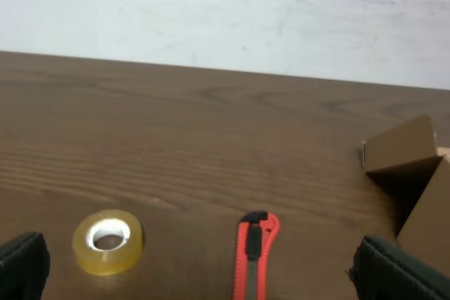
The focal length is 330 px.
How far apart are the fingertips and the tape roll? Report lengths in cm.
21.4
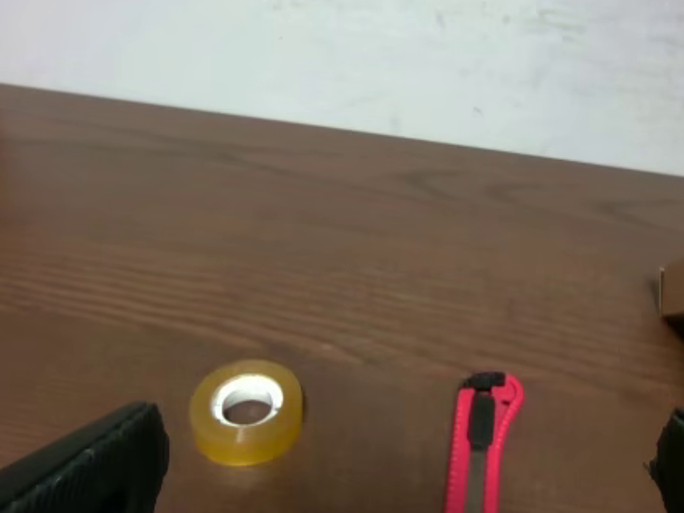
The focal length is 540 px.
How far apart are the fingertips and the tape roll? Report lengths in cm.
19.2
